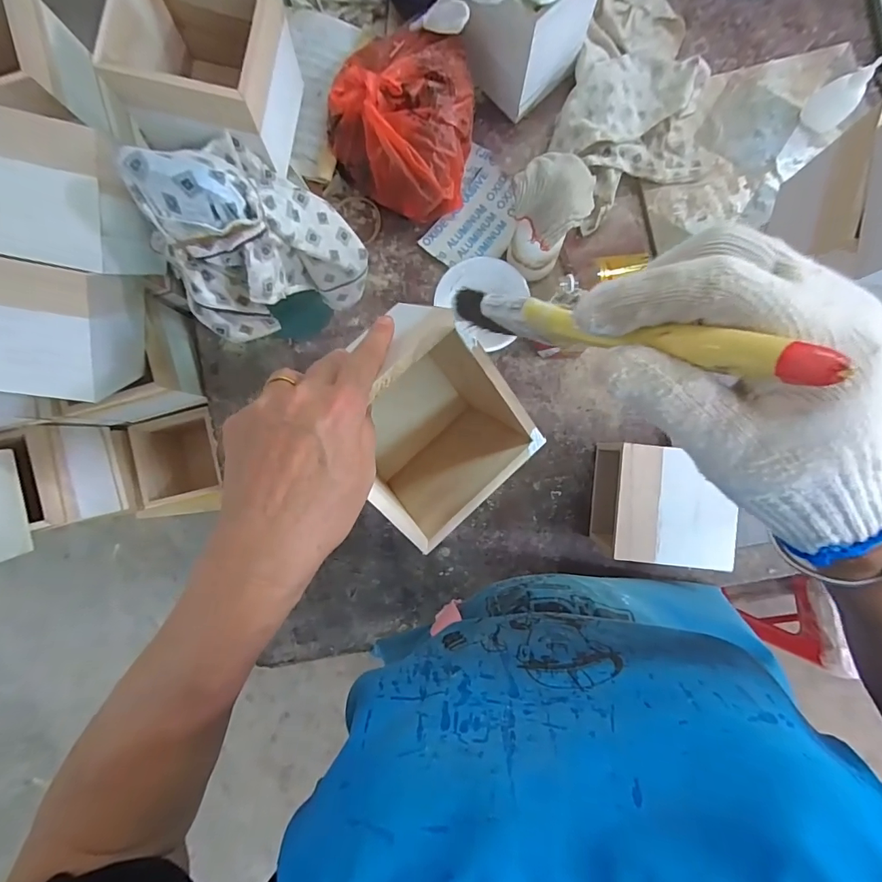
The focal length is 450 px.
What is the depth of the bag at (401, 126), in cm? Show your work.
Edge pixels: (417, 29), (417, 223)
Physical size across the line of sight ≈ 23.6 cm
Apparent size = 223 - 29 = 194 px
Depth = focal length × physical size / apparent size = 450 × 23.6 / 194 = 54.7 cm
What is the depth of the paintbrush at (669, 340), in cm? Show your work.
Edge pixels: (455, 311), (853, 370)
Physical size across the line of sight ≈ 16.8 cm
Apparent size = √((853 - 455)² + (370 - 311)²) = 402 px
Depth = focal length × physical size / apparent size = 450 × 16.8 / 402 = 18.8 cm
